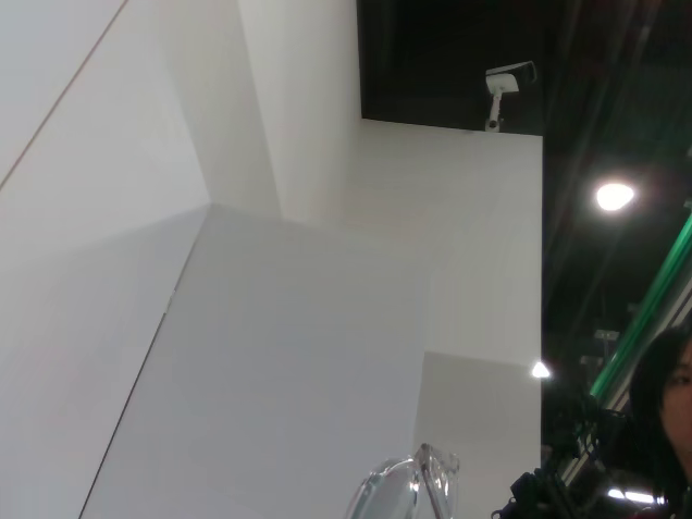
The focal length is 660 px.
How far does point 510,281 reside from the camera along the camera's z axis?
212.0 centimetres

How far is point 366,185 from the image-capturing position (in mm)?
2347

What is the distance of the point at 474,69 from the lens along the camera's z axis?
2.490m

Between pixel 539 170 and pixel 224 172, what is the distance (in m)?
1.593

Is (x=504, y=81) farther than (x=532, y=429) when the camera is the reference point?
Yes

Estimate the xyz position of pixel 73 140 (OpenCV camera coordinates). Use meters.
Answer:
(-0.282, -0.123, 0.689)

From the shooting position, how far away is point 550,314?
4818mm

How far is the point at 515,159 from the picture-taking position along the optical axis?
2.469 metres

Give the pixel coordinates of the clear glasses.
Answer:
[417, 494]

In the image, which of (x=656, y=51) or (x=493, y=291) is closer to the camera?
(x=493, y=291)

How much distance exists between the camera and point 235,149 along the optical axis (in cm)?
119.1

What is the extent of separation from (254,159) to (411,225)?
102.6 centimetres

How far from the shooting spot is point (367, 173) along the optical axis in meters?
2.383

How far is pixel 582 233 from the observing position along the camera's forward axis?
4083 millimetres

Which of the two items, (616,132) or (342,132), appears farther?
(616,132)

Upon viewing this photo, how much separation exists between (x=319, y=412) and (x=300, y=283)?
0.206 metres

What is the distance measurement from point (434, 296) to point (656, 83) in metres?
1.853

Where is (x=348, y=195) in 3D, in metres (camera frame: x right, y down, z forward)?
(0.009, -0.225, 2.314)
